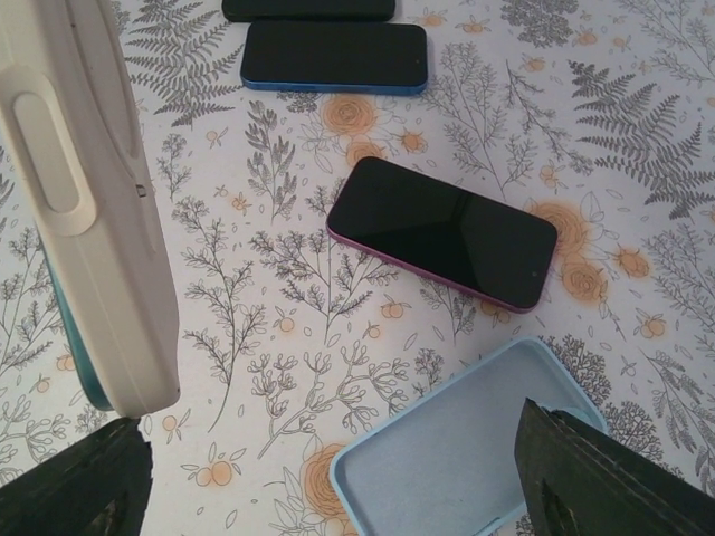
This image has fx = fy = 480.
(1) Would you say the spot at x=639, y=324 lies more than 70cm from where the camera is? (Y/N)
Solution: N.
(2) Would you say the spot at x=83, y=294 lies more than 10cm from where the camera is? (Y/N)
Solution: N.
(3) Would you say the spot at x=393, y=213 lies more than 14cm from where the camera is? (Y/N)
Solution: Y.
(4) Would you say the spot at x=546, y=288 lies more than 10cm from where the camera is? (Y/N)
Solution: Y.
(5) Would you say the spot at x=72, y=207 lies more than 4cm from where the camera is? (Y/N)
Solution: Y.
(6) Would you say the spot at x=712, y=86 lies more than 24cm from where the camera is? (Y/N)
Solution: Y.
